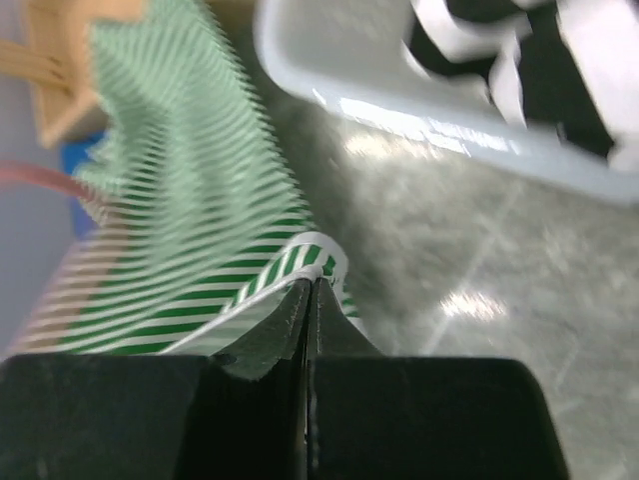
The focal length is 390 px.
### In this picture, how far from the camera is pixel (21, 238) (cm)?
Roughly 63 cm

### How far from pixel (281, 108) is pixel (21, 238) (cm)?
Roughly 54 cm

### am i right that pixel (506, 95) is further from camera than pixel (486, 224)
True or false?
False

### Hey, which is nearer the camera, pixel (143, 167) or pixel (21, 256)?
Pixel (143, 167)

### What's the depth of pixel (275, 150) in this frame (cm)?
Roughly 34 cm

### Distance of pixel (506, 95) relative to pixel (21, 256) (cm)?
Roughly 75 cm

